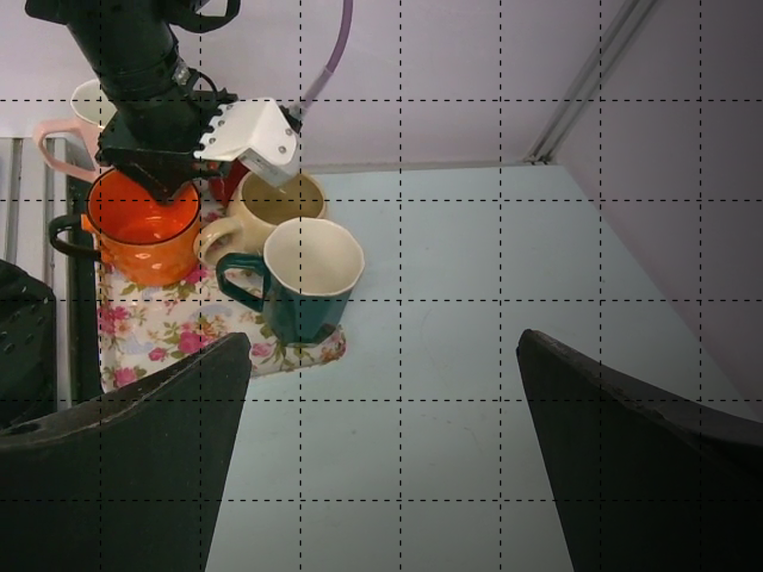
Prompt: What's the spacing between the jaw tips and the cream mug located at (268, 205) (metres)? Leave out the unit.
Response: 0.38

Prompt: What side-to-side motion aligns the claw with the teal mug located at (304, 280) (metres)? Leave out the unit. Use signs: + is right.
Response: -0.07

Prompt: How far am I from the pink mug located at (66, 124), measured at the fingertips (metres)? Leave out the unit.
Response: 0.41

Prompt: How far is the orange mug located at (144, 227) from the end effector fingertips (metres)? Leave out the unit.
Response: 0.38

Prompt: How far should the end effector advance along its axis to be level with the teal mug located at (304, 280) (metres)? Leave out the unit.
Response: 0.17

